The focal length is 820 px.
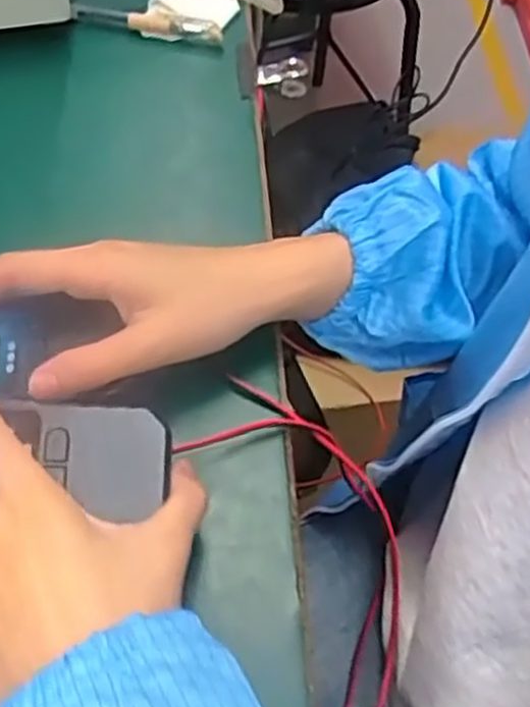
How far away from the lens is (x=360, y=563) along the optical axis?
531 mm

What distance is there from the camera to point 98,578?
0.291m

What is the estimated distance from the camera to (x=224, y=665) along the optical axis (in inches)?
10.82

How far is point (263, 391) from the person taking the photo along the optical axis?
16.11 inches

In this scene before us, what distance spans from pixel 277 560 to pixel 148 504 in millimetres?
69

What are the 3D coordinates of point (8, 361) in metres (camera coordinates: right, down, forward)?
(-0.125, 0.004, 0.385)

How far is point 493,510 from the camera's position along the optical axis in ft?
1.034

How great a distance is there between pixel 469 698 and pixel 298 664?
0.068 metres

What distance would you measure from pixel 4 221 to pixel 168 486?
21.5 centimetres

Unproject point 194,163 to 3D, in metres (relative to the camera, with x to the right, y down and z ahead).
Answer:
(-0.044, -0.114, 0.487)

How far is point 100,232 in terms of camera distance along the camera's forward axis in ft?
1.519

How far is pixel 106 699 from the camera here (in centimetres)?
25.3

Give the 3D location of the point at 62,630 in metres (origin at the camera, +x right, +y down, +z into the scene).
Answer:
(-0.071, 0.096, 0.276)

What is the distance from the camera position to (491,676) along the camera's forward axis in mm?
334

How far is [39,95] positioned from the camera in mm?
520
